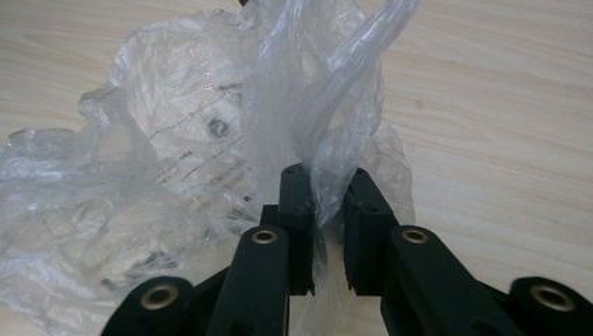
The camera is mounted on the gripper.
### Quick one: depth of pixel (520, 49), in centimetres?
Close to 19.0 cm.

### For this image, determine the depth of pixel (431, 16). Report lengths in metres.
Somewhere near 0.207 m.

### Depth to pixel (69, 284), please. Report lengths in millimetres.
I'd estimate 151 mm.

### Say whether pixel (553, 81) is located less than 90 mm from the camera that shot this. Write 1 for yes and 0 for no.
0

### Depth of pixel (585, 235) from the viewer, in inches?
Estimated at 5.8 in.

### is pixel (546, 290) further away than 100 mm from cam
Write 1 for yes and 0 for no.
0

